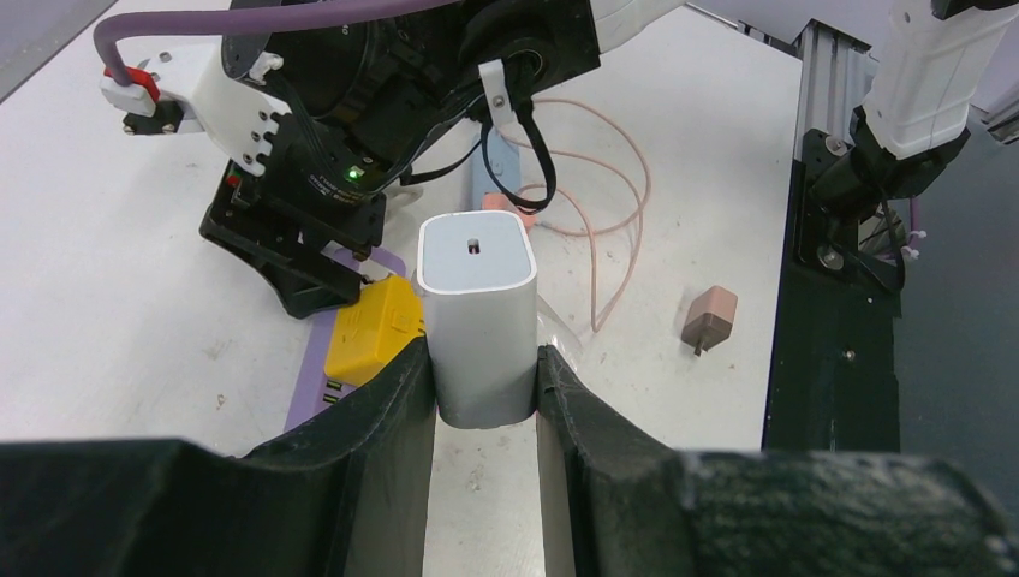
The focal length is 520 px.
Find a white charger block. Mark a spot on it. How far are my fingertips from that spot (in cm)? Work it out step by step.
Where the fingertips would meet: pixel (488, 354), depth ~ 14.9 cm
White charger block: pixel (476, 255), depth ~ 12.1 cm
Forward = object depth - fingertip depth = 12.1 - 14.9 = -2.8 cm
Right of the fingertips ~ -0.2 cm
Down from the fingertips ~ -2.6 cm
Distance = sqrt(forward**2 + right**2 + down**2) = sqrt((-2.8)**2 + (-0.2)**2 + (-2.6)**2) = 3.8 cm
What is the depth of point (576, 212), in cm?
50.5
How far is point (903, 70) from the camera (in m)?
0.370
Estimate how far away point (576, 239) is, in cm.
49.2
